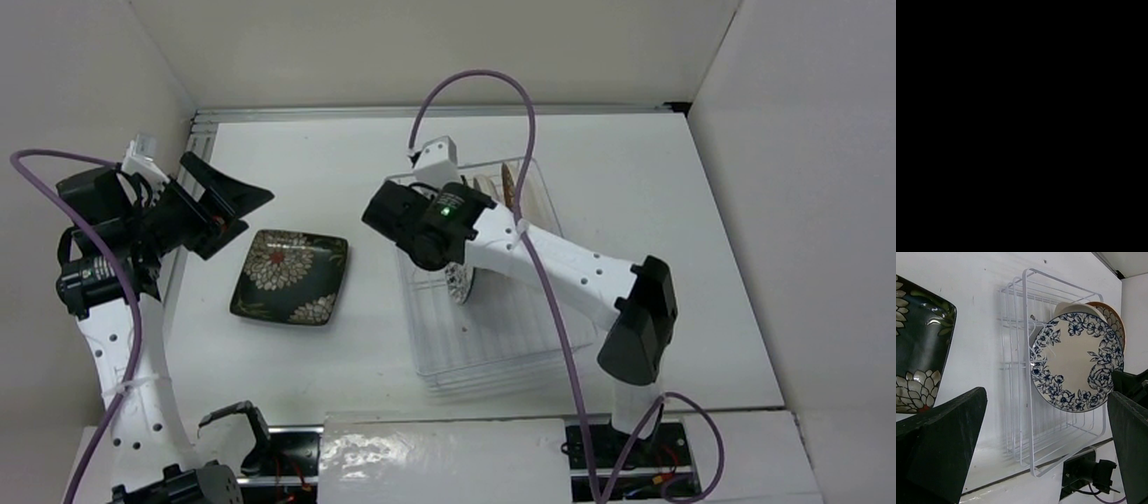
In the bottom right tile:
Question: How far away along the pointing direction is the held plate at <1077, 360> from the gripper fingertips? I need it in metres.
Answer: About 0.255 m.

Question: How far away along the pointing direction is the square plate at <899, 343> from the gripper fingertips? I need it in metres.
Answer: About 0.159 m.

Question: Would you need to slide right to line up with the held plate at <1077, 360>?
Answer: yes

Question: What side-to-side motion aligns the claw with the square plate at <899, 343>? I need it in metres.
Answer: For the square plate at <899, 343>: 0.229 m left.

